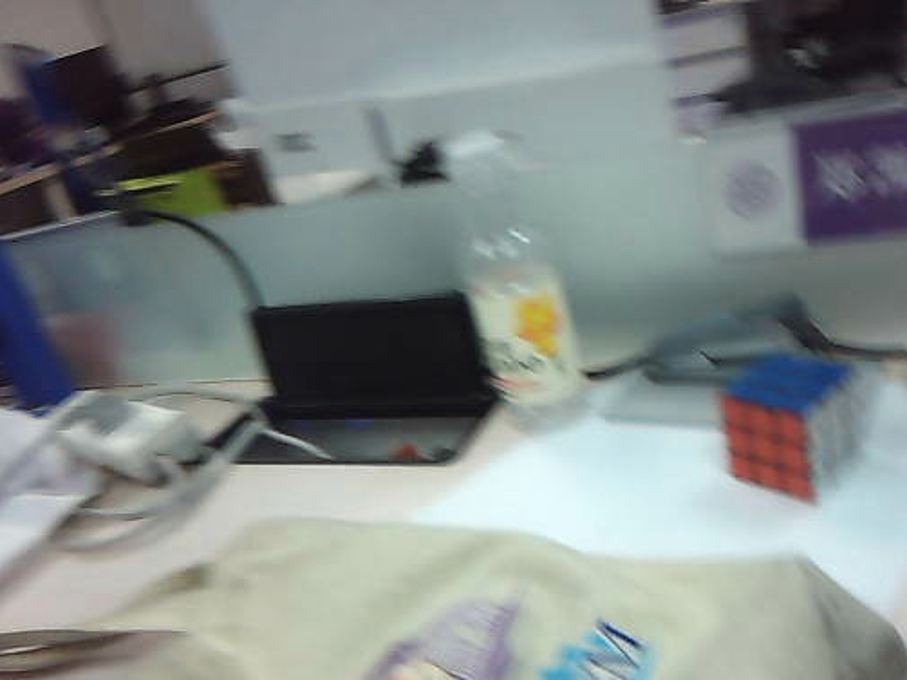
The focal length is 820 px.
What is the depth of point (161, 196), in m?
1.00
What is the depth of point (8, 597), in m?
0.57
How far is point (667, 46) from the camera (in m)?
0.67
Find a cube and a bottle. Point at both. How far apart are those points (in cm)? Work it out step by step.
Cube: at (794, 415), depth ≈ 45.1 cm
Bottle: at (517, 299), depth ≈ 56.6 cm
Difference in the image plane ≈ 17.8 cm
Depth difference = 56.6 − 45.1 = 11.5 cm
Distance = √(difference in the image plane² + depth difference²) = √(17.8² + 11.5²) = 21.2 cm
